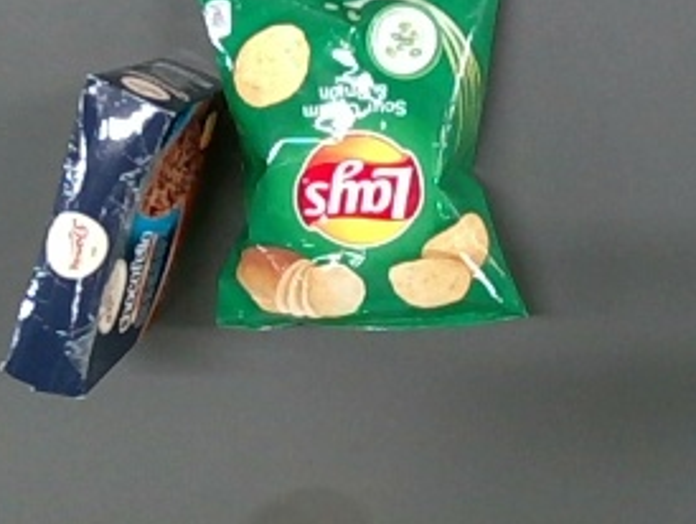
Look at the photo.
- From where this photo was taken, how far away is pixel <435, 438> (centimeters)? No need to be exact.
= 59
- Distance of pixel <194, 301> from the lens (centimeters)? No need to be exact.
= 58
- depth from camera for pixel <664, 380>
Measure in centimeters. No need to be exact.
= 57
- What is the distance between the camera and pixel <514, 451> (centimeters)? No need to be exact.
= 59
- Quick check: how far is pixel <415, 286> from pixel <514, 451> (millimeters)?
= 140
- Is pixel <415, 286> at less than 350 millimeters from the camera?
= No.
